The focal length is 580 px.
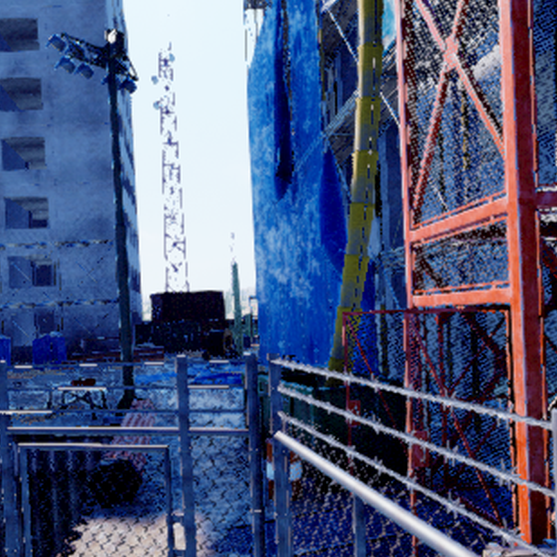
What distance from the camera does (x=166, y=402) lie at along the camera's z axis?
1950cm

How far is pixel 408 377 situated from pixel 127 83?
1551 centimetres

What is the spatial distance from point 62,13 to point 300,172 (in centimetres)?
2855

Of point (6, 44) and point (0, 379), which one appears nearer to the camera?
point (0, 379)

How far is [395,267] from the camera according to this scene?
16313 mm

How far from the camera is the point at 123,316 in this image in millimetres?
16596

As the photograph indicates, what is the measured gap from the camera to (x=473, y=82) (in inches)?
270

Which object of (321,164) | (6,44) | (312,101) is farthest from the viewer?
(6,44)

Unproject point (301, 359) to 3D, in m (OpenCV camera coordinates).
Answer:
(0.76, 3.07, 21.26)

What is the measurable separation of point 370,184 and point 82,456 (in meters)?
10.8

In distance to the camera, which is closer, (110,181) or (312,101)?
(312,101)

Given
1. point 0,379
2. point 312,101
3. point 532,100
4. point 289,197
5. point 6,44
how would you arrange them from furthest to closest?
point 6,44
point 289,197
point 312,101
point 532,100
point 0,379

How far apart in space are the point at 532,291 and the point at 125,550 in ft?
18.7

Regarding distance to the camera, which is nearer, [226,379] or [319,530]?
[319,530]

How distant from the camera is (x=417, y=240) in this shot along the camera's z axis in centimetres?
824

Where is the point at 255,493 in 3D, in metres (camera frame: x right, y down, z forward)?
(-0.13, 1.13, 2.92)

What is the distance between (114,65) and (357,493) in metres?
17.5

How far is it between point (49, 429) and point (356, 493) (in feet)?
6.57

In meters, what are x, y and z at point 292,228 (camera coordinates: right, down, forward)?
(0.41, -1.79, 22.05)

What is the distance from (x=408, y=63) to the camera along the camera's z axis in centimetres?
857

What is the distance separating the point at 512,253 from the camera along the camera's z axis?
5933 mm

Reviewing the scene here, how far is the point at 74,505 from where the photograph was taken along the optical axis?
602 inches

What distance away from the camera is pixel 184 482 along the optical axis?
2.99 metres
